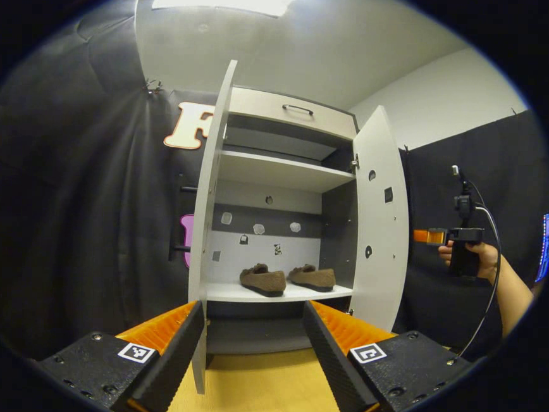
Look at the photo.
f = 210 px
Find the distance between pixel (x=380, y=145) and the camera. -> 52.0 cm.
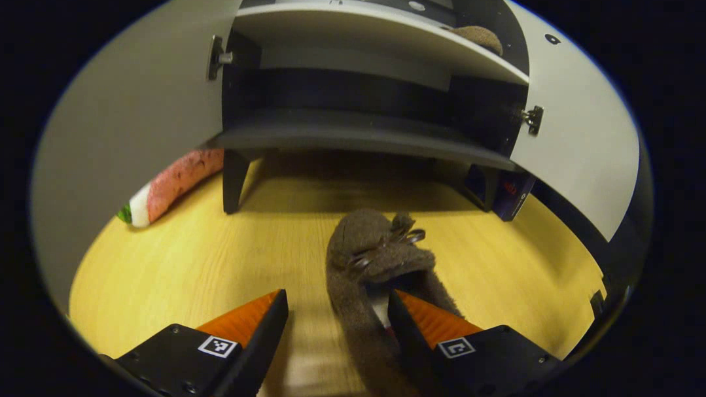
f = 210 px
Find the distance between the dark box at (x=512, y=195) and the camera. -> 30.0 cm.
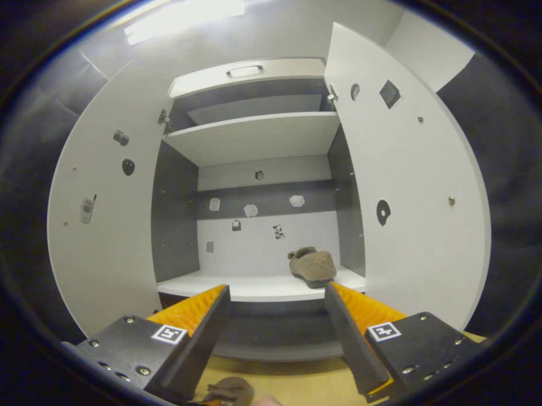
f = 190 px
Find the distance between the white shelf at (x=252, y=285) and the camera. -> 39.5 cm.
